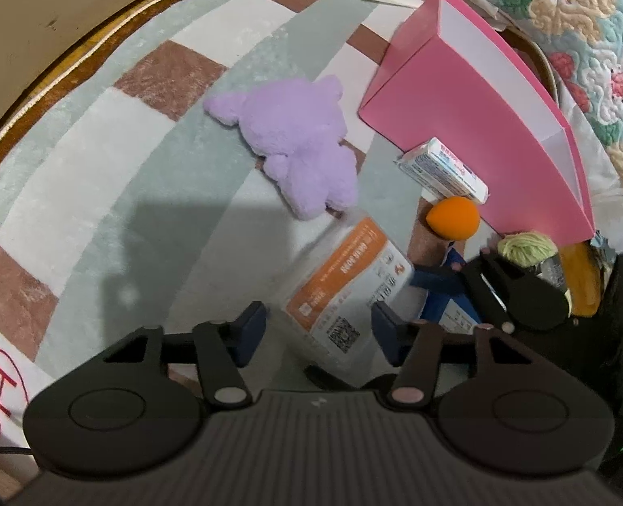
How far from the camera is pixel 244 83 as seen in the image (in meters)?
0.20

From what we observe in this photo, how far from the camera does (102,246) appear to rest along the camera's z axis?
142 mm

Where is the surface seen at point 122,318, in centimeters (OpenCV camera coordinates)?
(-10.3, 3.7, 13.9)

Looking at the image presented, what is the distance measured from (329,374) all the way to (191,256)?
110 millimetres

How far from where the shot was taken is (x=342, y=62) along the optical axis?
25.7 centimetres

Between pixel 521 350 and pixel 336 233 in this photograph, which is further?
pixel 336 233

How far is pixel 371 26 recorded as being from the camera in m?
0.30

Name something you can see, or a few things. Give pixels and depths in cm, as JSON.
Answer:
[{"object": "orange label", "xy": [346, 287], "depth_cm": 16.5}, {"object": "pink box", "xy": [468, 121], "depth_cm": 19.7}, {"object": "checked rug", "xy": [112, 158], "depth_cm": 15.2}]

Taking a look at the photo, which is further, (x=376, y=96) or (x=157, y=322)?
(x=376, y=96)

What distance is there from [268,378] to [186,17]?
30.1cm

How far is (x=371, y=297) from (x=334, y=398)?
11.3 centimetres

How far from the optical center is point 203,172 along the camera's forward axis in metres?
0.18

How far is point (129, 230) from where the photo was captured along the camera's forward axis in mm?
151

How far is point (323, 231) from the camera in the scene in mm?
205

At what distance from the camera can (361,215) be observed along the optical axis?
0.18 meters

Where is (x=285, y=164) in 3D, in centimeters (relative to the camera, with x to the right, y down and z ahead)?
(-1.6, -5.3, 17.6)

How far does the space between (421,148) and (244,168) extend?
0.459 ft

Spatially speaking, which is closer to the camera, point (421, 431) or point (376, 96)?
point (421, 431)
